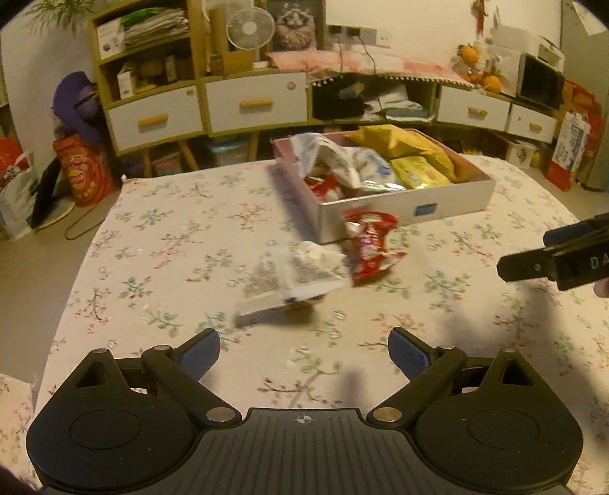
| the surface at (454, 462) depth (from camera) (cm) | 4.0 |
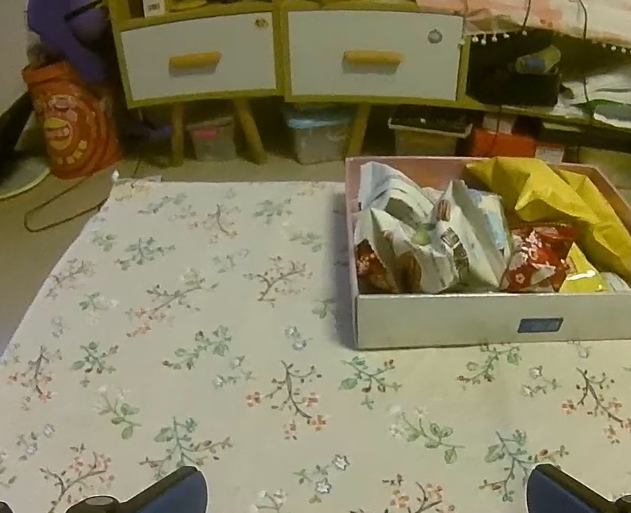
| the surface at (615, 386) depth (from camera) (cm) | 28.8 |
